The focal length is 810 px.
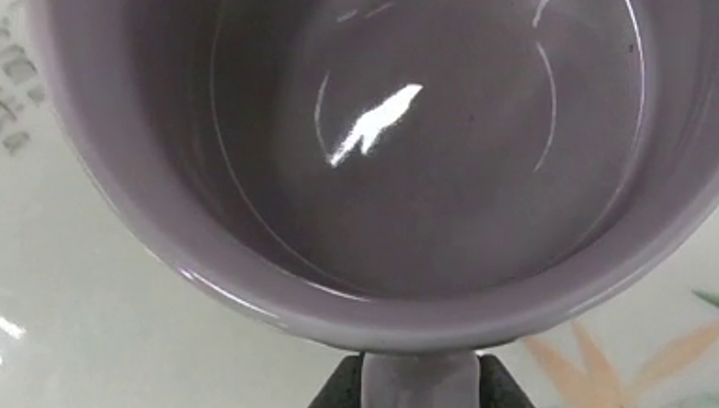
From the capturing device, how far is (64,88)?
3.88 inches

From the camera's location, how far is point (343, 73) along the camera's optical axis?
0.14 meters

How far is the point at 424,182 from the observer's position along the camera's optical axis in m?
0.14

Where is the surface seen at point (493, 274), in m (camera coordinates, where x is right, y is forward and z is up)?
(0.022, 0.131, -0.012)

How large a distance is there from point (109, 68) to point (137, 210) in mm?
22

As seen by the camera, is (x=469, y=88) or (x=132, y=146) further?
(x=469, y=88)

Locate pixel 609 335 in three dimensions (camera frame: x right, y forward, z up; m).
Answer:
(0.059, 0.184, -0.031)

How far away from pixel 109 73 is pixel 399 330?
0.166 feet

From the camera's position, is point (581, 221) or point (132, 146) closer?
point (132, 146)

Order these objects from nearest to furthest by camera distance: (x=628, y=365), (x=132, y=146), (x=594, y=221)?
1. (x=132, y=146)
2. (x=594, y=221)
3. (x=628, y=365)

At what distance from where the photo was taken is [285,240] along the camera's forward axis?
0.439ft

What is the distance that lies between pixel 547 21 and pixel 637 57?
1.6cm

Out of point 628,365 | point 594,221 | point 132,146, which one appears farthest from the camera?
point 628,365

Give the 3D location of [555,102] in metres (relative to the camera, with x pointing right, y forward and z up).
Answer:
(0.033, 0.136, 0.017)

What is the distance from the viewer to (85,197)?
18.7cm

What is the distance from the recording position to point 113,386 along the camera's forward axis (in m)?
0.19

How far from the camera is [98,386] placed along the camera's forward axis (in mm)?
187

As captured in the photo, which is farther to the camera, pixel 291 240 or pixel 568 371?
pixel 568 371

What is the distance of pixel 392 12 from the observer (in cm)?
14.0

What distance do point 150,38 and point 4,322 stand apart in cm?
9.9

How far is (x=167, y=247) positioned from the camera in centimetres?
9.5

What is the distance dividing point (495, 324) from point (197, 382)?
0.370ft

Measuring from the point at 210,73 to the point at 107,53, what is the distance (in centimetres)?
2.7
